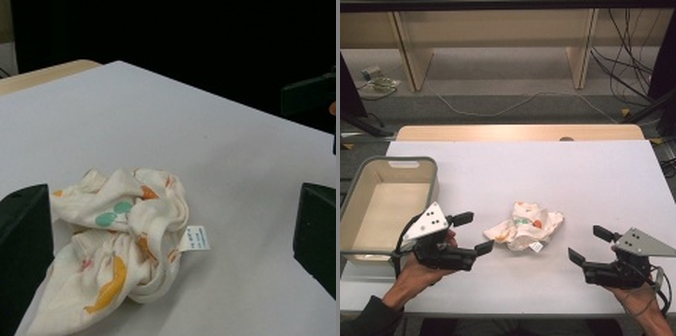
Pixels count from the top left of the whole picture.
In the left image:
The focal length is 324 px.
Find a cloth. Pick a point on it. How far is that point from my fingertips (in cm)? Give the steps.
Where the fingertips would meet: pixel (176, 199), depth ≈ 11.4 cm
Cloth: pixel (121, 246), depth ≈ 22.6 cm
Forward = object depth - fingertip depth = 22.6 - 11.4 = 11.2 cm
Right of the fingertips ≈ -2.9 cm
Down from the fingertips ≈ 4.0 cm
Straight-line distance = √(forward² + right² + down²) = √(11.2² + (-2.9)² + 4.0²) = 12.2 cm
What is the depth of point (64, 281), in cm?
23.1
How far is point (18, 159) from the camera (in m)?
0.360
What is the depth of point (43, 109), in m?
0.465
